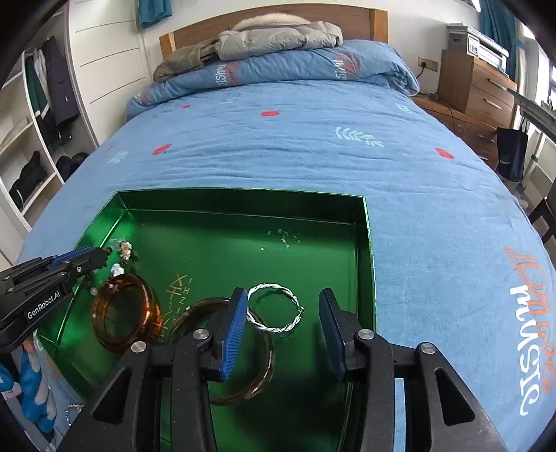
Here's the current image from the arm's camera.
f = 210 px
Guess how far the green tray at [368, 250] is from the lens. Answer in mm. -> approx. 139 millimetres
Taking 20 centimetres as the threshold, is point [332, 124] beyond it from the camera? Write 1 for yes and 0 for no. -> 1
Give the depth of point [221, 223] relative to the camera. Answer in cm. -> approx. 20.9 centimetres
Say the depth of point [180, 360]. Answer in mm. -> approx. 60 millimetres
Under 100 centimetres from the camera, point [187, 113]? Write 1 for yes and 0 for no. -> 1
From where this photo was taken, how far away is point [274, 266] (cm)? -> approx. 17.5 centimetres
